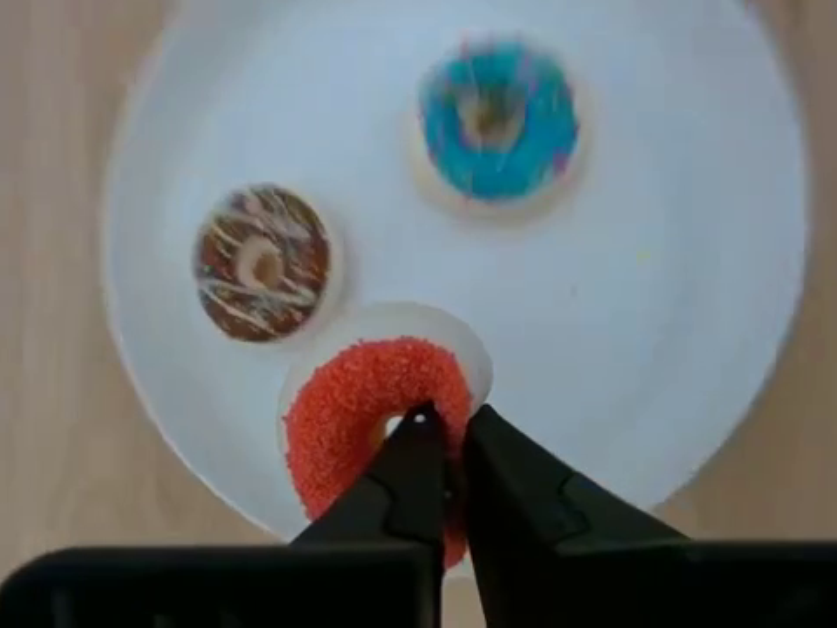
depth to the white plate at [623, 297]: 16 centimetres
object width the tiny blue donut at [499, 119]: 4 centimetres
straight-line distance the tiny blue donut at [499, 119] to the tiny red donut at [382, 375]: 9 centimetres
lens-to-tiny blue donut at [499, 119] distance: 16 centimetres
